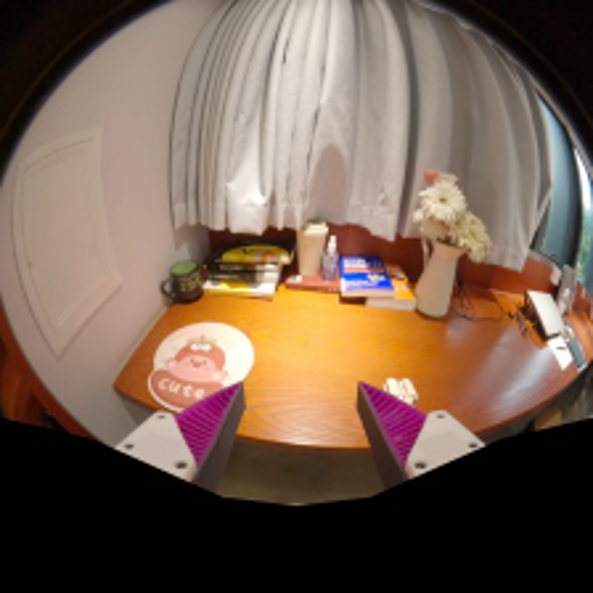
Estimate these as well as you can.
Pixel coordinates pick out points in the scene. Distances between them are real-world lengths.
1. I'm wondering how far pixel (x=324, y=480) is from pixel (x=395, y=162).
The 3D distance between pixel (x=395, y=162) and pixel (x=324, y=480) comes to 1221 mm.
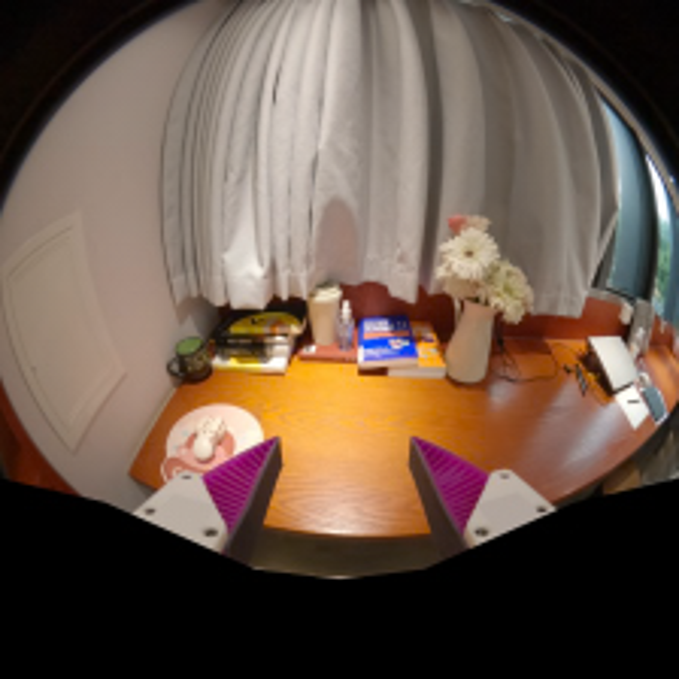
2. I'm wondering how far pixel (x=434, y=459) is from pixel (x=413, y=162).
The 3D distance between pixel (x=413, y=162) and pixel (x=434, y=459) comes to 530 mm.
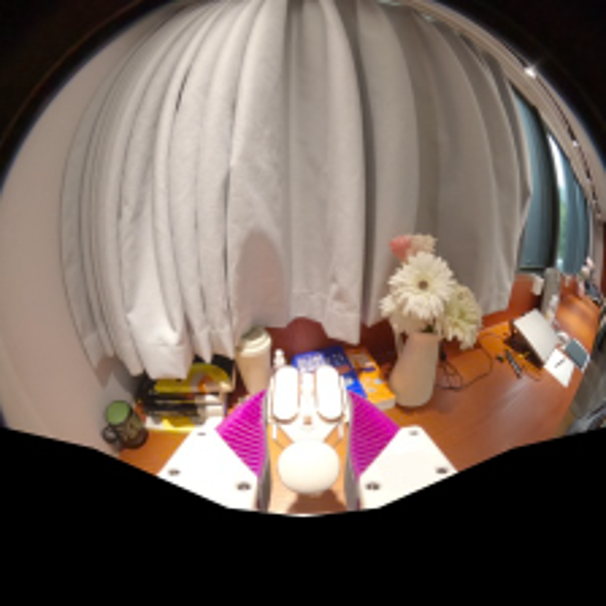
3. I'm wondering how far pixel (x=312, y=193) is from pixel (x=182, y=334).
The 3D distance between pixel (x=182, y=334) and pixel (x=312, y=193) comes to 376 mm.
